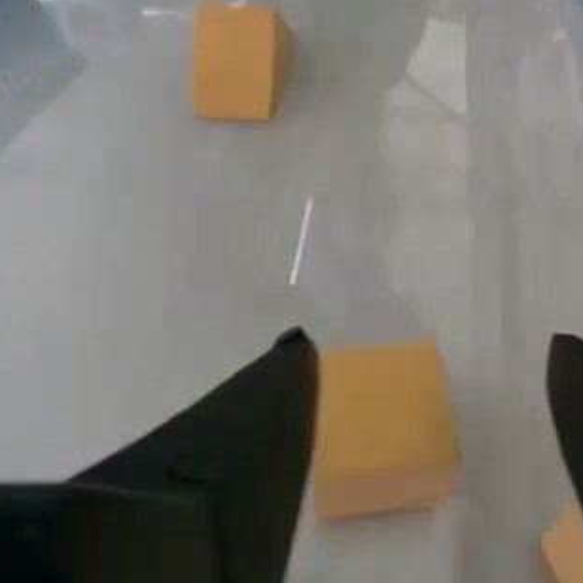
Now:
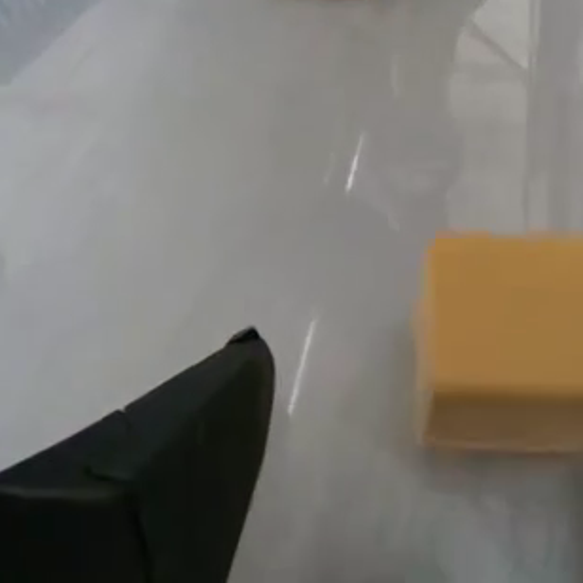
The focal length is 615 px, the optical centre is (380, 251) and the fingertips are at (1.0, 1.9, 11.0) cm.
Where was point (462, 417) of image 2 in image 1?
[341, 493]
